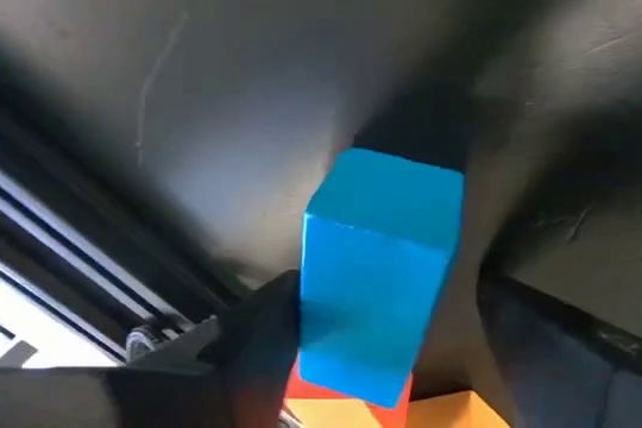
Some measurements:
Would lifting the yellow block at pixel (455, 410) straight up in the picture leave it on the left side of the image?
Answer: no
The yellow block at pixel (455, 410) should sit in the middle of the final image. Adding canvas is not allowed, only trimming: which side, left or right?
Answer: left
